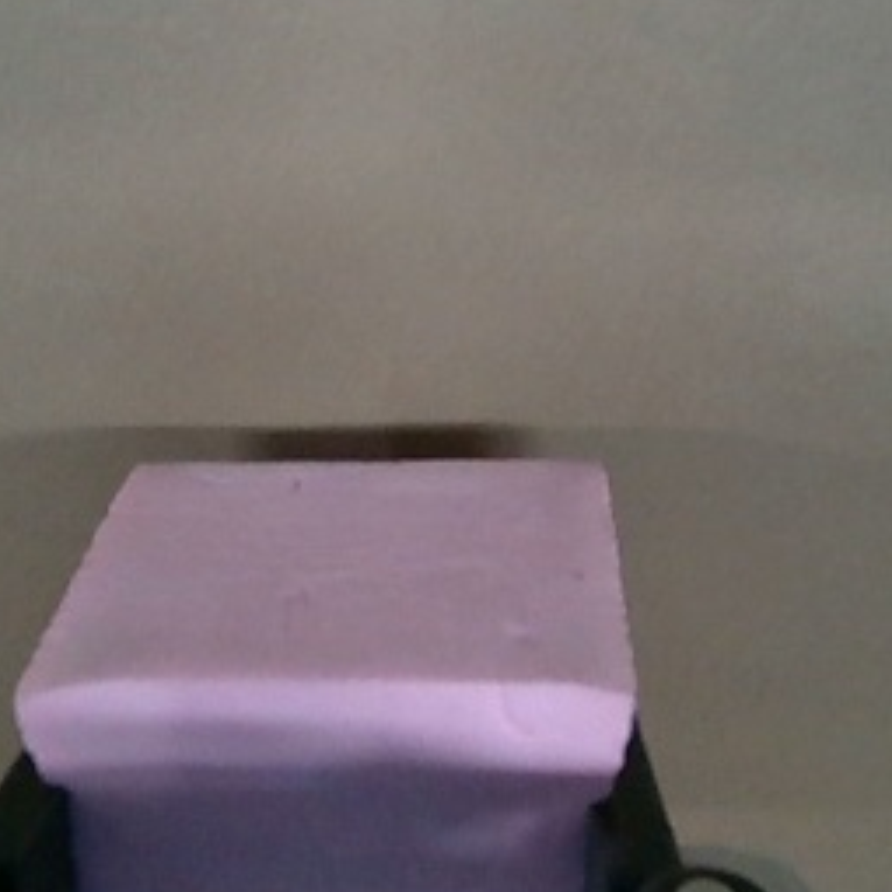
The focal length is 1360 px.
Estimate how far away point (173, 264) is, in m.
0.20
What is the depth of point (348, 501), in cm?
17.1
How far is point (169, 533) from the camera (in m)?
0.16
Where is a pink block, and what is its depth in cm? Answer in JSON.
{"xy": [327, 690], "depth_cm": 13.3}
